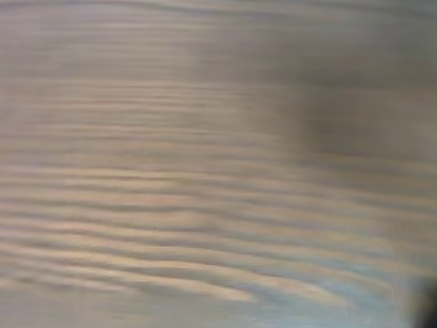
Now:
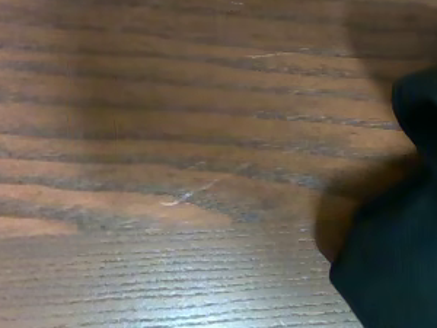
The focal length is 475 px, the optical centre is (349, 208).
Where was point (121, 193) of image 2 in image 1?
[287, 278]
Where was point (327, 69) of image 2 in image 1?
[428, 206]
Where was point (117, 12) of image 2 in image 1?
[300, 169]
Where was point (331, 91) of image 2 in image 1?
[430, 221]
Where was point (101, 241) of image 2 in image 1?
[271, 308]
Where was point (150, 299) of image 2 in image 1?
out of view
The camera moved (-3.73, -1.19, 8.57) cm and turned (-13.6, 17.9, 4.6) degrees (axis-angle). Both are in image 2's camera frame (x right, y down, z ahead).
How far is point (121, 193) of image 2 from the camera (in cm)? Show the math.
In image 1: (287, 278)
Lens distortion: small
With the camera's turn undone = (287, 278) rotated by (13.6, -17.9, -4.6) degrees = (127, 177)
Parallax in y = 177 − 193 = -16 px
Pixels from centre = 177 − 208 = -31 px
Depth = (focal length × move down − pixels from centre × move ahead) / parallax = (475 × (-1.19) − (-31) × 8.57) / (-16) = (-565.25 − (-265.67)) / (-16) = -299.58 / (-16) = 18.7 cm
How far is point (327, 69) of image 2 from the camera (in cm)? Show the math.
In image 1: (428, 206)
Lens distortion: small
With the camera's turn undone = (428, 206) rotated by (13.6, -17.9, -4.6) degrees = (273, 90)
Parallax in x = 273 − 327 = -54 px
Pixels from centre = 273 − 349 = -76 px
Depth = (focal length × move right − pixels from centre × move ahead) / parallax = (475 × (-3.73) − (-76) × 8.57) / (-54) = (-1771.75 − (-651.32)) / (-54) = -1120.43 / (-54) = 20.7 cm
